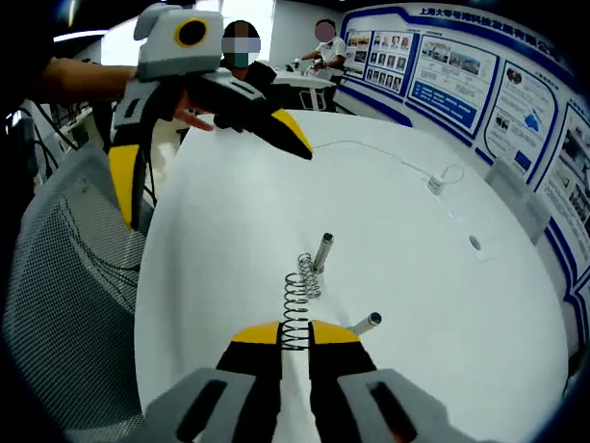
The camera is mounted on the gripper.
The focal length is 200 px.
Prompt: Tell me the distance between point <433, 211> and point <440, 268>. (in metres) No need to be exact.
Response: 0.15

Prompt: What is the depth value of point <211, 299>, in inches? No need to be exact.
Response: 8

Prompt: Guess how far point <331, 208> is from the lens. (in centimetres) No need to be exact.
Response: 32

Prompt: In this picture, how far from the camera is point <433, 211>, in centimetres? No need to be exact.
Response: 36

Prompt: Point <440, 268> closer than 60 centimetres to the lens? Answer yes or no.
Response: Yes.

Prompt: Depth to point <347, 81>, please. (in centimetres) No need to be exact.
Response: 334

